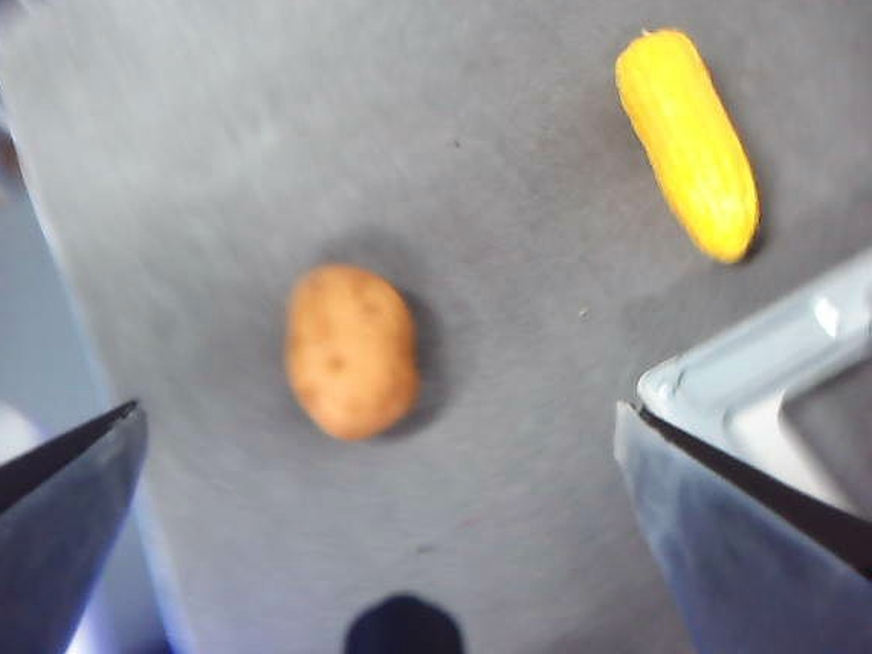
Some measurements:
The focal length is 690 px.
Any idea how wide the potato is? About 6.5cm across.
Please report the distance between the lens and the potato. 31.4cm, roughly.
